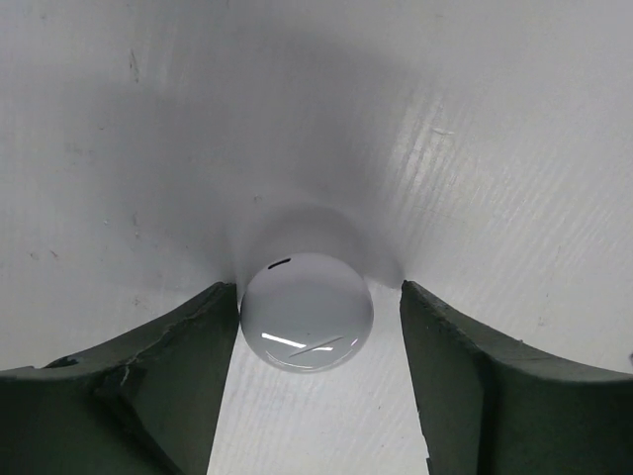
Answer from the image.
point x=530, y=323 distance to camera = 17 centimeters.
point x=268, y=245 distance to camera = 14 centimeters.
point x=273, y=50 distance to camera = 11 centimeters.
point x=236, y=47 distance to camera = 11 centimeters.
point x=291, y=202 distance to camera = 13 centimeters.
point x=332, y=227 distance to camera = 14 centimeters.
